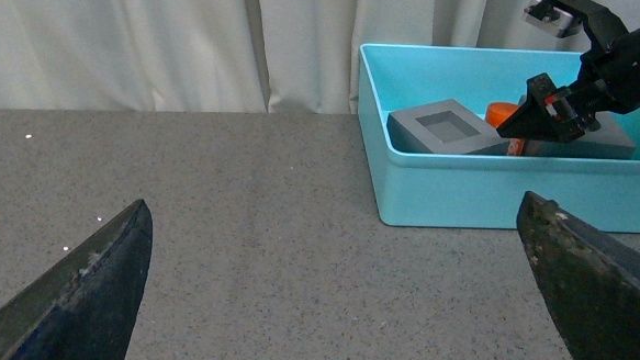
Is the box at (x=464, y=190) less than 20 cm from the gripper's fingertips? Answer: No.
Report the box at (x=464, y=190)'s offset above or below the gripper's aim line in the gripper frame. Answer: 18.9 cm down.
